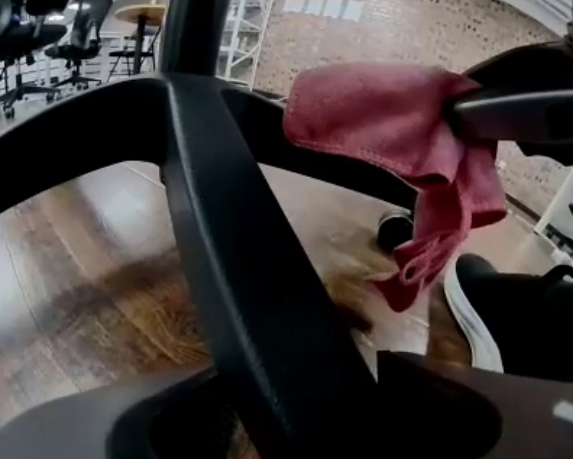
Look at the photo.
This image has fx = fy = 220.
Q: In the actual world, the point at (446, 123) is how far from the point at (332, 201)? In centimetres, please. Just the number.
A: 31
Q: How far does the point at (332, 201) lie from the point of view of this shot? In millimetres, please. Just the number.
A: 415
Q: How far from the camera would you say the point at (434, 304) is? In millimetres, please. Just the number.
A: 237
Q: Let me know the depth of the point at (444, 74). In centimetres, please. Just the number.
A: 10
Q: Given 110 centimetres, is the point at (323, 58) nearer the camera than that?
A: no
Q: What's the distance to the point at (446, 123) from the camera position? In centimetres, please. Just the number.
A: 10
